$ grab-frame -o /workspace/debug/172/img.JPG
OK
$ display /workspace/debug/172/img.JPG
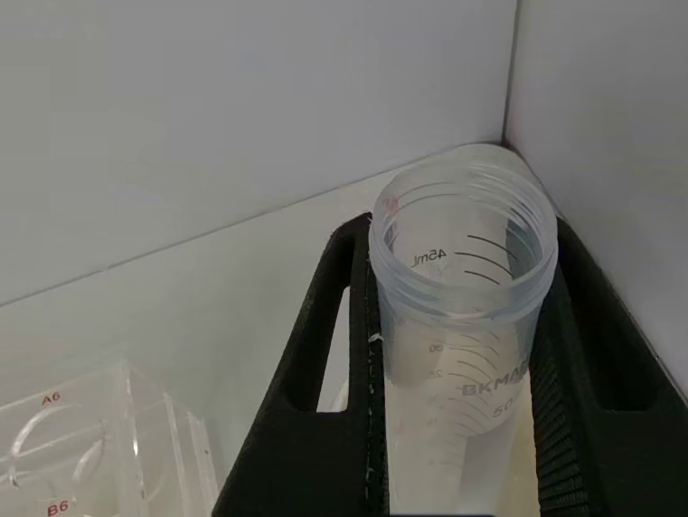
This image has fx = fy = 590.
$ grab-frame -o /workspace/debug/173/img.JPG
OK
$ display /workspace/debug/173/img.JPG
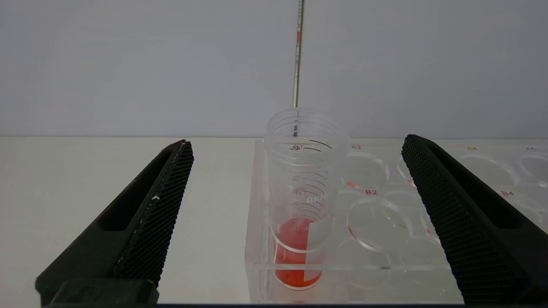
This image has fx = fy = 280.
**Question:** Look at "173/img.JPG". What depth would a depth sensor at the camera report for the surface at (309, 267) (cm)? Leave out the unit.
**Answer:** 12.0

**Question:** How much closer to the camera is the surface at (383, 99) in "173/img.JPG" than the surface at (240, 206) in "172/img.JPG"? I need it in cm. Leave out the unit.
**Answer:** 4.8

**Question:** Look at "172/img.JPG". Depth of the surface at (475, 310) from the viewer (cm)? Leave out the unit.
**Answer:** 12.5

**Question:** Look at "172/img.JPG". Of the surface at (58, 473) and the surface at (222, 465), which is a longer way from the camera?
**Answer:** surface at (222, 465)

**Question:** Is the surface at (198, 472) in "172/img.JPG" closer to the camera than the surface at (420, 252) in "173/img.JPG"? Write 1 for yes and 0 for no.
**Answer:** 0

